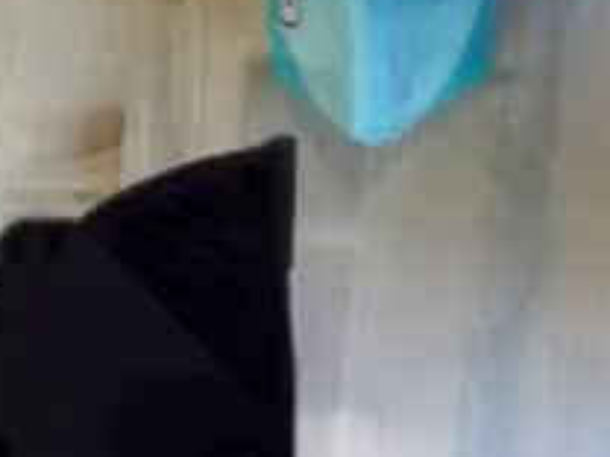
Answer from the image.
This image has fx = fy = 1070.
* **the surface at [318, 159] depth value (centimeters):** 39.8
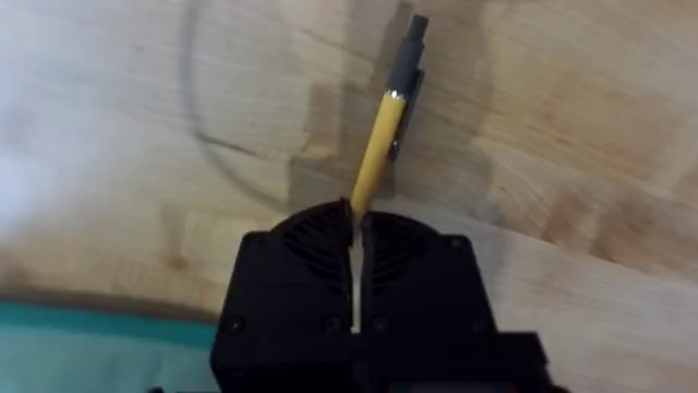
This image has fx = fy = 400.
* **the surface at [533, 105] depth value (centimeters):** 19.7
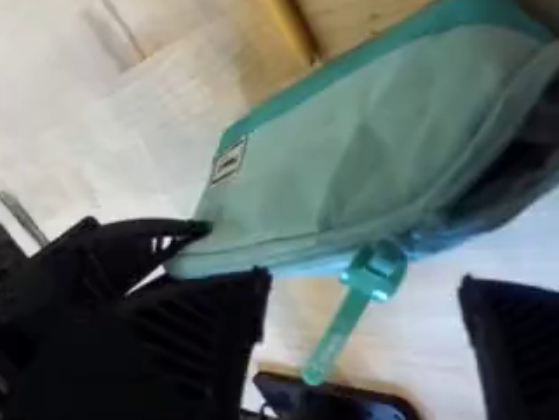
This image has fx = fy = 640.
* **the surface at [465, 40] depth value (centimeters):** 20.8
